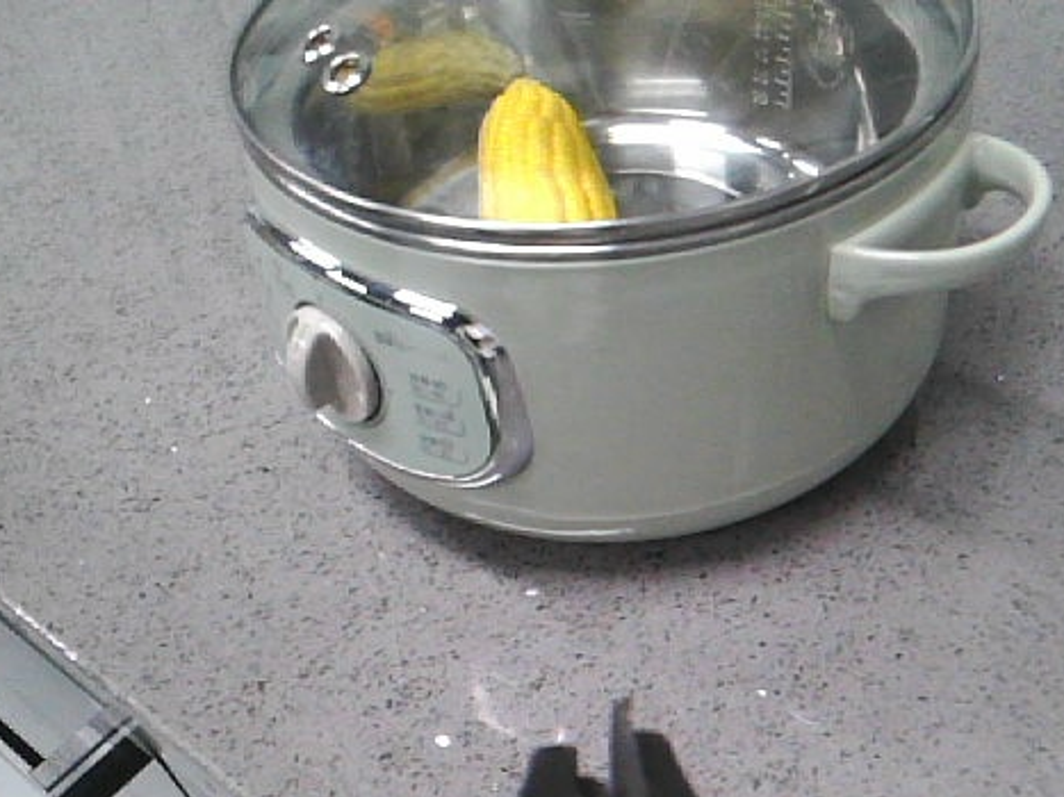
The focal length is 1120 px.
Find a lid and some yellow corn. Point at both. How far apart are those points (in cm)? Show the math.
Lid: at (718, 112), depth ≈ 46.2 cm
Yellow corn: at (449, 67), depth ≈ 44.4 cm
Difference across the image ≈ 10.9 cm
Depth difference = 46.2 − 44.4 = 1.8 cm
Straight-line distance = √(difference across the image² + depth difference²) = √(10.9² + 1.8²) = 11.0 cm
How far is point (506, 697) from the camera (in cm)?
36.3
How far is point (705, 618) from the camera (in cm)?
37.7
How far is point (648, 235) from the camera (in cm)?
28.7
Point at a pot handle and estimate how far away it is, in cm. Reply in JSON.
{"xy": [866, 272], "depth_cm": 30.4}
